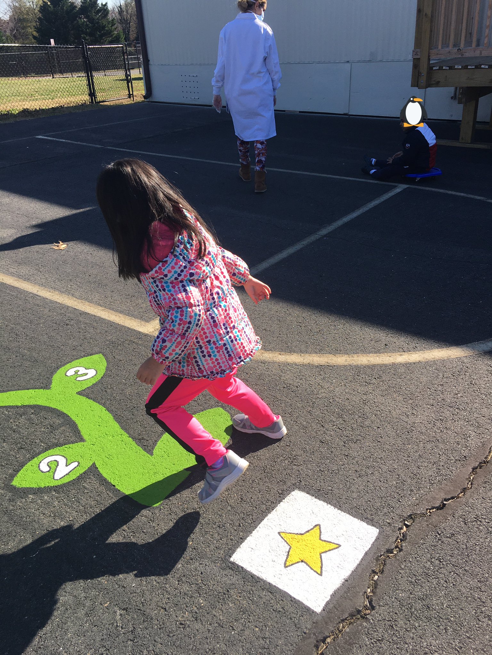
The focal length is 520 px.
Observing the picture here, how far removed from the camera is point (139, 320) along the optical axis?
13.2ft

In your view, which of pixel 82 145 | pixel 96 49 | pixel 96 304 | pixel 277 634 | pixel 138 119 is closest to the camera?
pixel 277 634

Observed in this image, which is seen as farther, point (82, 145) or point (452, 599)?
point (82, 145)

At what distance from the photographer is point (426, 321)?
3830mm

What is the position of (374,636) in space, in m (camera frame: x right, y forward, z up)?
(0.45, 1.80, -1.08)

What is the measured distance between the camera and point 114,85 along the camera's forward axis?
73.8ft

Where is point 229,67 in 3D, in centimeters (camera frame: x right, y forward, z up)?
(-22, 681, 343)

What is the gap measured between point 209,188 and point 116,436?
206 inches

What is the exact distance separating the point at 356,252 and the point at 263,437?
9.21 ft

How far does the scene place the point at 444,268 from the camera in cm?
463

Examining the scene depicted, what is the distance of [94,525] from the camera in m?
2.29

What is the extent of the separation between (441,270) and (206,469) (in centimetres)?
314

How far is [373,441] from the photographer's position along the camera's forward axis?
8.91ft

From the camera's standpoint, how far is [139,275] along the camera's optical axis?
206 centimetres

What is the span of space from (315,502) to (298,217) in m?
4.29

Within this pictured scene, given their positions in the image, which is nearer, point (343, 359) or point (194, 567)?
point (194, 567)

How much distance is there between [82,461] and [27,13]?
66261 mm

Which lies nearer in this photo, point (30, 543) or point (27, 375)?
point (30, 543)

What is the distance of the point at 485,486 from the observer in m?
2.40

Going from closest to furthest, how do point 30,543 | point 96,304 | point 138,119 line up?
point 30,543 → point 96,304 → point 138,119

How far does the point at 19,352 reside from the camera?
12.1 feet

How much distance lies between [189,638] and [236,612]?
0.61ft

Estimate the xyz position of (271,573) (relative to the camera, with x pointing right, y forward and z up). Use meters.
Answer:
(0.10, 2.04, -0.97)
